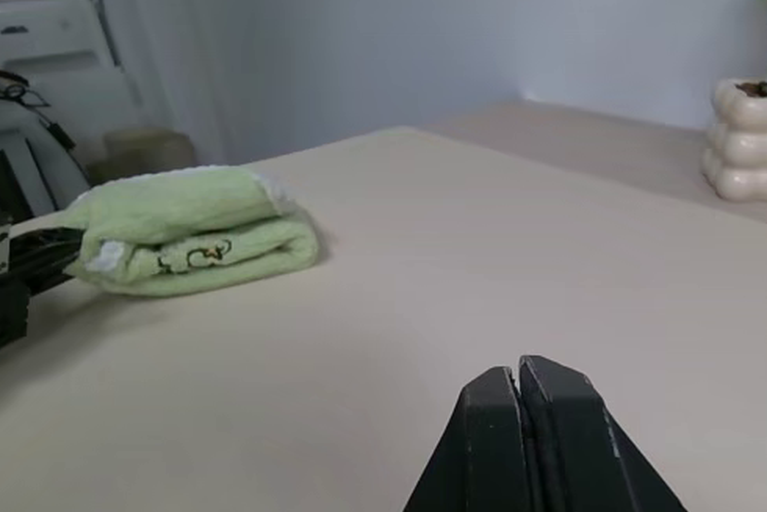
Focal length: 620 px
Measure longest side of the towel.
approx. 13.7 centimeters
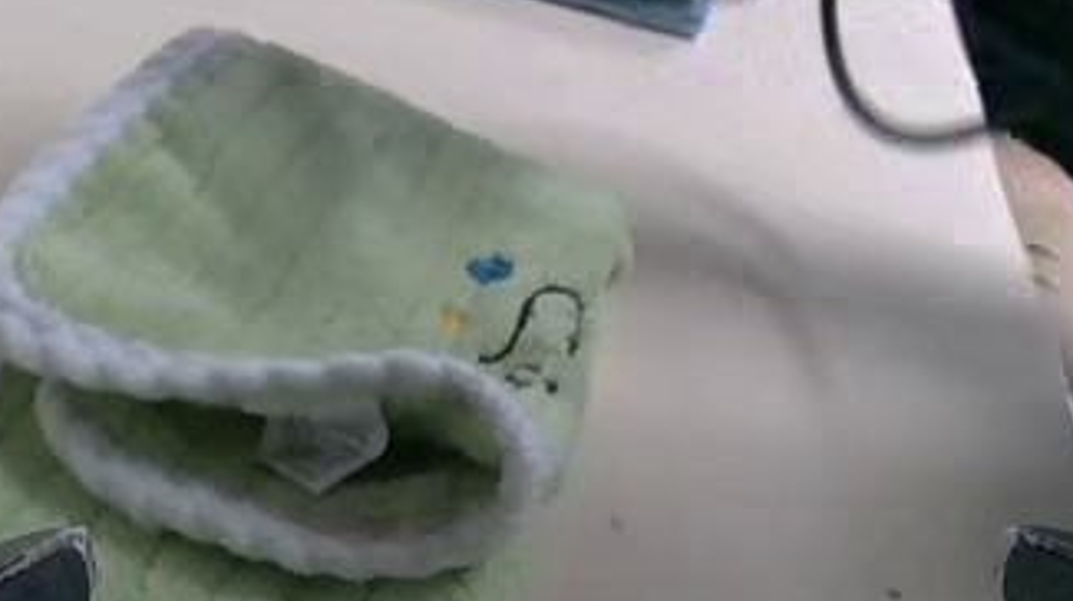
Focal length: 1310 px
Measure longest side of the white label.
approx. 2.2 centimeters
